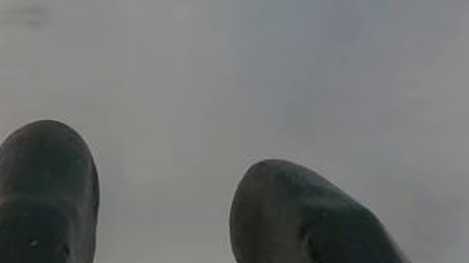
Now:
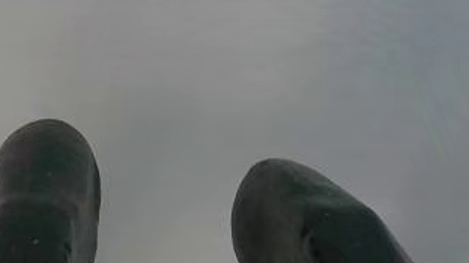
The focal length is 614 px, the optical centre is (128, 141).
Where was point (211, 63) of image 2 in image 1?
[344, 129]
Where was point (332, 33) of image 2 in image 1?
[460, 94]
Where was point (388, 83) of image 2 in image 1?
out of view
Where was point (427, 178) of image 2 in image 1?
out of view
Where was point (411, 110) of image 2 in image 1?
out of view
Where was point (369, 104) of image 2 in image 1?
out of view
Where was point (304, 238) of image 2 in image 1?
on the gripper
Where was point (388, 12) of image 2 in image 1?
out of view
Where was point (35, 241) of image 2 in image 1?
on the gripper
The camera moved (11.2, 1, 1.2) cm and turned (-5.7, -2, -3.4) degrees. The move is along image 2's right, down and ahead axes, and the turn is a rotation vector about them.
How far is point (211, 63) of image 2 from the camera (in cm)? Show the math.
In image 1: (344, 129)
Lens distortion: small
Corrected for the turn = (344, 129) rotated by (5.7, 2, 3.4) degrees = (372, 81)
Shift in x = 372 - 211 = 161 px
Pixels from centre = 372 - 128 = 244 px
Depth = (focal length × move right - pixels from centre × move ahead) / shift = (614 × 11.2 - 244 × 1.2) / 161 = (6876.8 - 292.8) / 161 = 6584 / 161 = 40.9 cm
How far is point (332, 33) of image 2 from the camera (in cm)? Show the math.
In image 1: (460, 94)
Lens distortion: small
Corrected for the turn = (460, 94) rotated by (5.7, 2, 3.4) degrees = (496, 52)
Shift in x = 496 - 332 = 164 px
Pixels from centre = 496 - 128 = 368 px
Depth = (focal length × move right - pixels from centre × move ahead) / shift = (614 × 11.2 - 368 × 1.2) / 164 = (6876.8 - 441.6) / 164 = 6435.2 / 164 = 39.2 cm
